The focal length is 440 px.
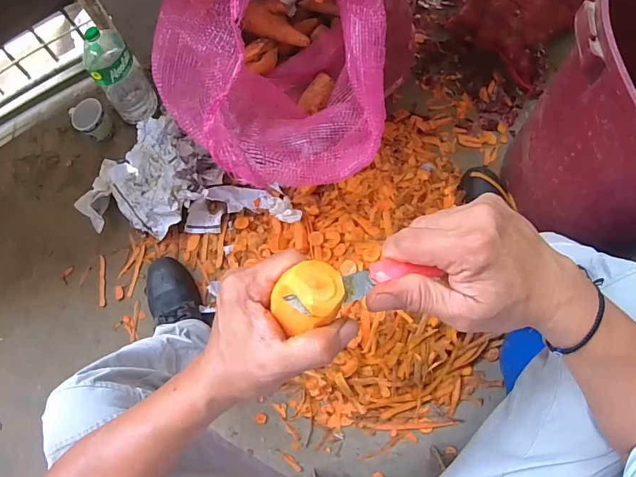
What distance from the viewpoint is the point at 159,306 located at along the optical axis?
83.2 centimetres

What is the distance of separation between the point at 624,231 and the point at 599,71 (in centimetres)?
26.2

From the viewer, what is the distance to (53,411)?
1.171ft

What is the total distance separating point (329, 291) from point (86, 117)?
899 mm

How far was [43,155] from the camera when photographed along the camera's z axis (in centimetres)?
98.4

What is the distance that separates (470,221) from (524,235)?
1.74 inches

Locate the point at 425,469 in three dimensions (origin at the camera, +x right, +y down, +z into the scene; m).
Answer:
(0.220, 0.484, 0.804)

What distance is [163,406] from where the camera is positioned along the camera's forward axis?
29.5 cm

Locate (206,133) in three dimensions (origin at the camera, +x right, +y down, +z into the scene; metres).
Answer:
(-0.148, -0.137, 0.557)

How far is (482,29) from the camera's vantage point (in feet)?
3.01

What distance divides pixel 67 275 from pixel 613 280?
1.04 m

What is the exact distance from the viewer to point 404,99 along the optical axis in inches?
38.38

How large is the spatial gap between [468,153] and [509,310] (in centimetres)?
75.2

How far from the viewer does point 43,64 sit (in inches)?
40.20

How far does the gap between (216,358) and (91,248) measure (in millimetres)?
777

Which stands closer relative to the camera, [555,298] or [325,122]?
[555,298]

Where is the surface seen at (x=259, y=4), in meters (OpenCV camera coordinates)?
(-0.095, -0.381, 0.642)

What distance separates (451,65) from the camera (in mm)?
983

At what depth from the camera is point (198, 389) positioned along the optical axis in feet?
0.95
